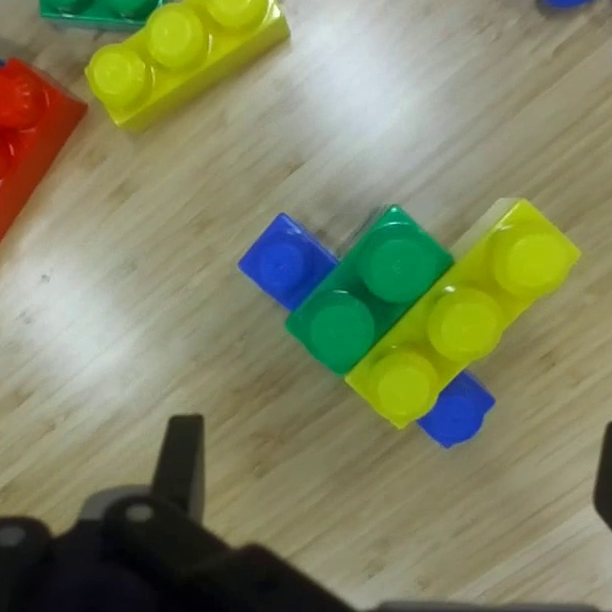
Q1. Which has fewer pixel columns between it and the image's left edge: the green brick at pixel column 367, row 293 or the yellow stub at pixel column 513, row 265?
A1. the green brick

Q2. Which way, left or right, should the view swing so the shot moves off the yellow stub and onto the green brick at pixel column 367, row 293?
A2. left

